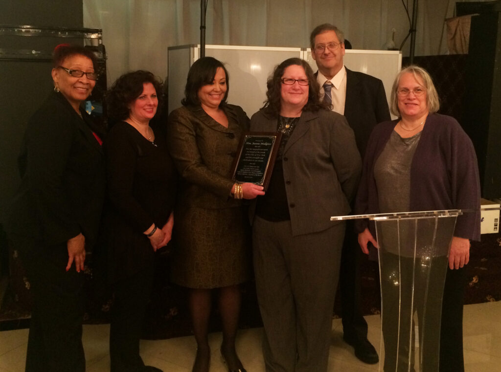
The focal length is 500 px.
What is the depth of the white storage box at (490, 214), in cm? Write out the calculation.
Endpoints: (490, 200), (490, 234)
True span ~ 22.3 cm
Apparent span = 234 - 200 = 34 px
Distance from the camera = focal length * true span / apparent span = 500 * 22.3 / 34 = 327.9 cm
